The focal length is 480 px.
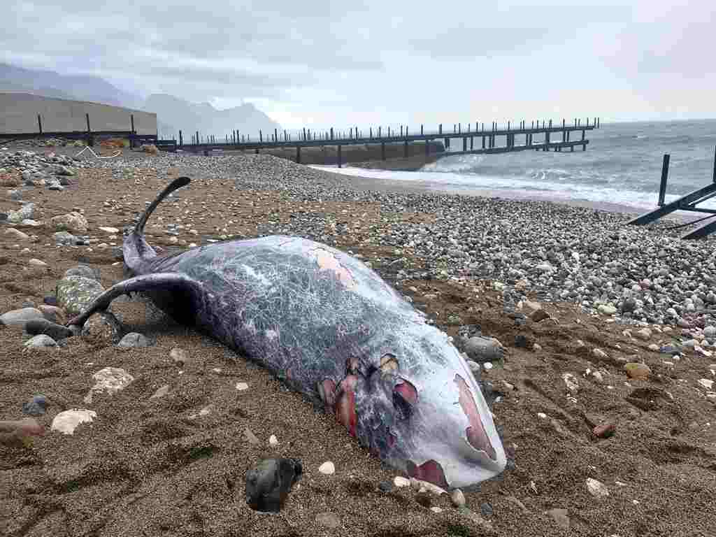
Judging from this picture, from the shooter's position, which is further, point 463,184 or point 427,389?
point 463,184

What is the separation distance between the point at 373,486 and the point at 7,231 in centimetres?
559

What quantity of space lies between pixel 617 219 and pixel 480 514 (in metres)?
13.8

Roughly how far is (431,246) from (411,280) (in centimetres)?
182

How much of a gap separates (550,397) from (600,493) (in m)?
0.98

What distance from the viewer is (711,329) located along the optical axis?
16.4 ft

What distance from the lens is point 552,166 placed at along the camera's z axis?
38031 millimetres

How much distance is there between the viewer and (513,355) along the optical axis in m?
4.10

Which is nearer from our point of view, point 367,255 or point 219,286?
point 219,286

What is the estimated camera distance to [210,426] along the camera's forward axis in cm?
273

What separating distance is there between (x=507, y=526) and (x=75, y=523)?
6.33 ft

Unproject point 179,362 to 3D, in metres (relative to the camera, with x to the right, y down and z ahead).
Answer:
(-1.25, 0.66, 3.35)

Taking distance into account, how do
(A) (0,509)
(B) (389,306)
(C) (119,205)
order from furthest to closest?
1. (C) (119,205)
2. (B) (389,306)
3. (A) (0,509)

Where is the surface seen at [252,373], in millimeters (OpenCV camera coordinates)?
(-728, 728, 3307)

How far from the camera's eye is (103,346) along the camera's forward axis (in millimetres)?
3432

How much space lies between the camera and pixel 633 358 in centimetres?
427

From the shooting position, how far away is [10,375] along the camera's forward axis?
290 cm

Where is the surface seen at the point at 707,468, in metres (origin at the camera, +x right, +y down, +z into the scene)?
(2.08, 1.19, 2.84)

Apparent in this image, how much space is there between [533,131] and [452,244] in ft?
217

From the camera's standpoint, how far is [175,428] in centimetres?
267

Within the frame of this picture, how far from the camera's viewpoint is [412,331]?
2.85 meters

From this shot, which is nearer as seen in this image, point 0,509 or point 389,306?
point 0,509

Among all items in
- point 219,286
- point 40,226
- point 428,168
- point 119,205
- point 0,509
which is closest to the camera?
point 0,509
